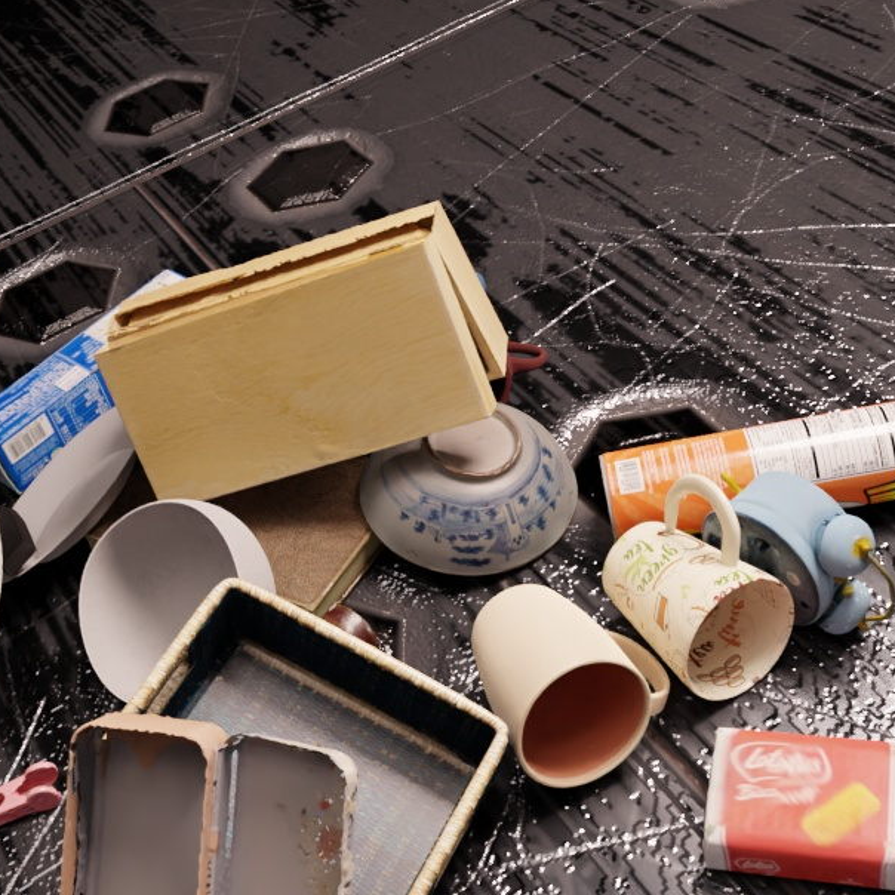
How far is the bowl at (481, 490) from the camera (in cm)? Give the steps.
Edges: (376, 535), (569, 458)
Actual size ≈ 14.1 cm
Apparent size = √((569 - 376)² + (535 - 458)²) = 208 px
Focal length ≈ 1360 px
Distance from the camera = focal length × actual size / apparent size = 1360 × 14.1 / 208 = 92.2 cm
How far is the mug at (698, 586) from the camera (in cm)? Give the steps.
Edges: (638, 523), (765, 676)
Actual size ≈ 11.8 cm
Apparent size = √((765 - 638)² + (676 - 523)²) = 199 px
Distance from the camera = focal length × actual size / apparent size = 1360 × 11.8 / 199 = 80.6 cm
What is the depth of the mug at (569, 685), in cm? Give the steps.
Edges: (472, 626), (642, 739)
Actual size ≈ 11.9 cm
Apparent size = √((642 - 472)² + (739 - 626)²) = 204 px
Distance from the camera = focal length × actual size / apparent size = 1360 × 11.9 / 204 = 79.3 cm
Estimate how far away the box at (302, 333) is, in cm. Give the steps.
Edges: (119, 416), (490, 299)
Actual size ≈ 26.0 cm
Apparent size = √((490 - 119)² + (416 - 299)²) = 389 px
Distance from the camera = focal length × actual size / apparent size = 1360 × 26.0 / 389 = 90.9 cm
